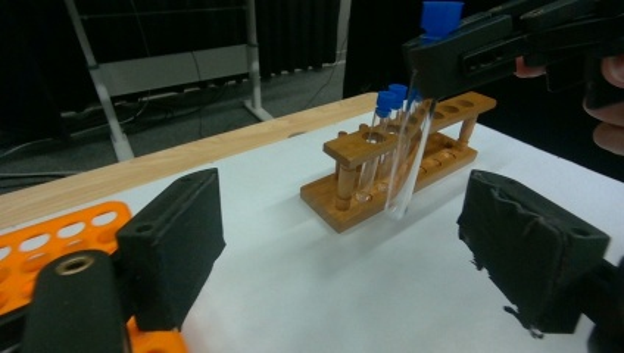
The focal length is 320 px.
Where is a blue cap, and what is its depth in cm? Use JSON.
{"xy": [440, 18], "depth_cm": 13.8}
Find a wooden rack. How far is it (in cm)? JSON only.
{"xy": [328, 193], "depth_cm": 33.8}
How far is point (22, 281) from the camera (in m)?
0.203
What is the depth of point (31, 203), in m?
0.359
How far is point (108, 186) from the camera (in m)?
0.388
